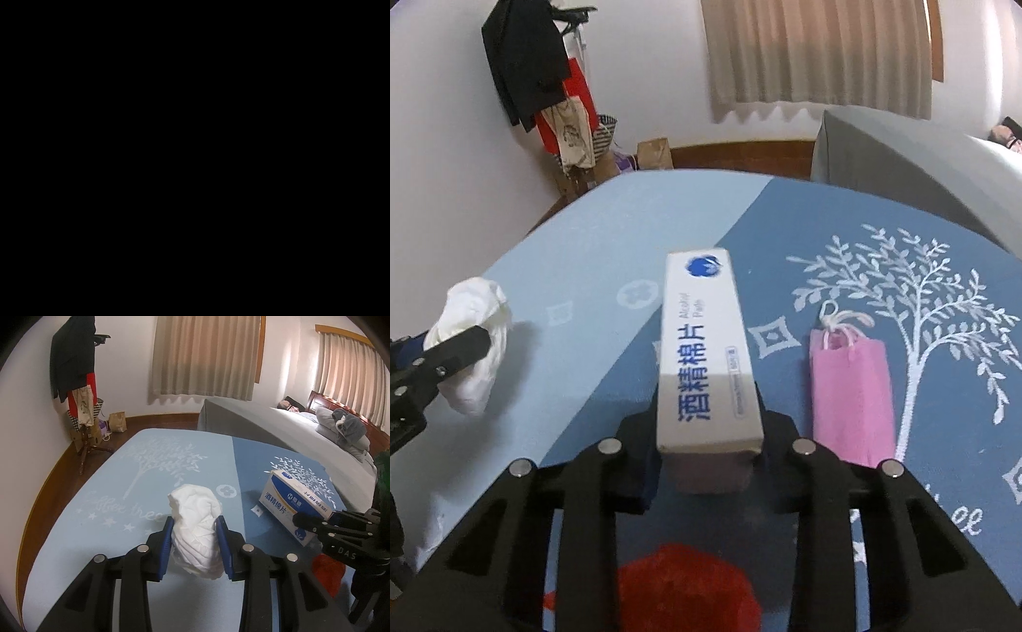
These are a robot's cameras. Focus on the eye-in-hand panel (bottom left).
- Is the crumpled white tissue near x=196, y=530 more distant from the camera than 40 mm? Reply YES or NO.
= YES
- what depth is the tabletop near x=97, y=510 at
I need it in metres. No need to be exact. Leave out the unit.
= 0.18
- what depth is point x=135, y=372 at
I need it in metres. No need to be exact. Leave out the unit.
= 1.34
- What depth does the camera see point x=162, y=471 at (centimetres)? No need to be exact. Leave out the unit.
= 26
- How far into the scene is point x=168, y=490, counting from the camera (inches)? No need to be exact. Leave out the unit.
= 9
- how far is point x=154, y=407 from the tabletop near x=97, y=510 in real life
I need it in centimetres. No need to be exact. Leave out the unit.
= 193
